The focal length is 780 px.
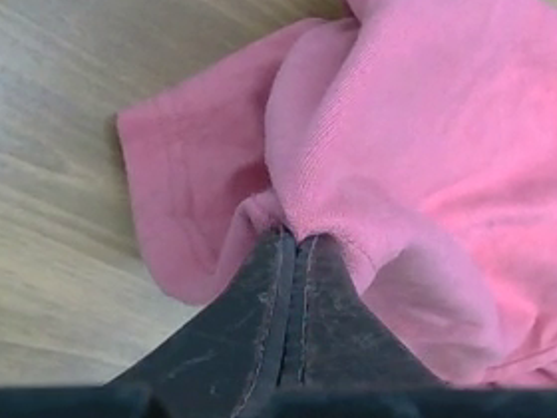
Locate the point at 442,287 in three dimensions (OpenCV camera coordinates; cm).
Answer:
(5.2, 2.5, 24.6)

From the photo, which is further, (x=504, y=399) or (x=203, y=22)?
(x=203, y=22)

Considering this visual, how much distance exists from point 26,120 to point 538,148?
200 mm

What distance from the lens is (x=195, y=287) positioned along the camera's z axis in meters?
0.285

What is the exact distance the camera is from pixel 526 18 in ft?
0.972

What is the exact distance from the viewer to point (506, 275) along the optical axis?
31.7 centimetres

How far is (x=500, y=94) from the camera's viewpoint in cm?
30.2

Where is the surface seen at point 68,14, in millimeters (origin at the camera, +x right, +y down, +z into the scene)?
(-74, -69, 279)

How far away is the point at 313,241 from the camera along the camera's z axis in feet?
0.450

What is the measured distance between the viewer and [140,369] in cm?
8.6

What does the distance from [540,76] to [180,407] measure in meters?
0.275

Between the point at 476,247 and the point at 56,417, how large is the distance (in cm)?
28.7

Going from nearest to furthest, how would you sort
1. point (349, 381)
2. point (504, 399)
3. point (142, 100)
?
1. point (504, 399)
2. point (349, 381)
3. point (142, 100)

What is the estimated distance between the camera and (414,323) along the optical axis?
0.847ft

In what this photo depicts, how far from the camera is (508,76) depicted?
30.2 centimetres

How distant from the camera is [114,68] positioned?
0.286m

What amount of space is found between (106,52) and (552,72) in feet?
0.588

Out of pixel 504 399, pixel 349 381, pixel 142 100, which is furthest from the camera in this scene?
pixel 142 100

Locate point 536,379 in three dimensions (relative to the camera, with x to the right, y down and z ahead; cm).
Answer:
(11.7, 7.7, 35.0)

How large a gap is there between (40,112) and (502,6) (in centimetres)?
17.4

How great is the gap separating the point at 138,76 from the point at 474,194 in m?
0.138
